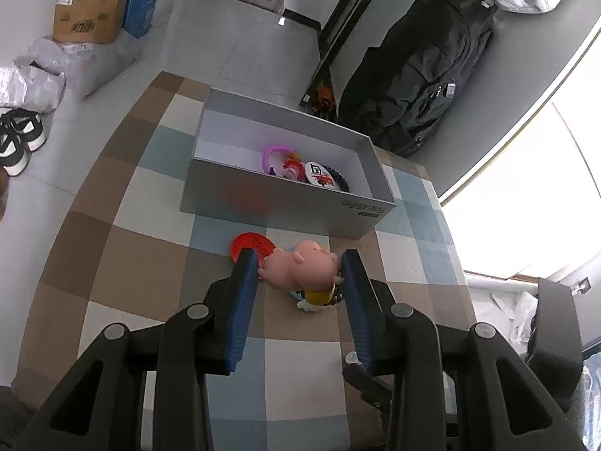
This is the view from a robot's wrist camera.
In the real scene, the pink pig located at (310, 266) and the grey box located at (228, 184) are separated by 0.110 m, point to point.
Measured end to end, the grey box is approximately 0.195 m.
